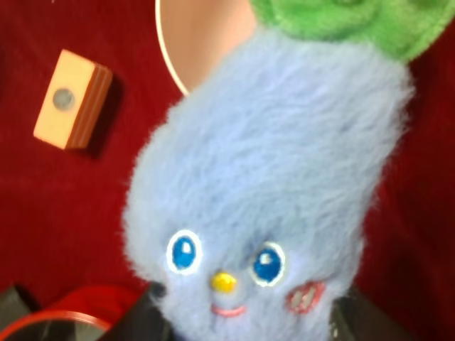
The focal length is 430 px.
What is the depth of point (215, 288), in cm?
7.9
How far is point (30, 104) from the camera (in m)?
0.31
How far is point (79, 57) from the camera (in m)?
0.27
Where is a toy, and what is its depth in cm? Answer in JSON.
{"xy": [79, 84], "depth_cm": 27.1}
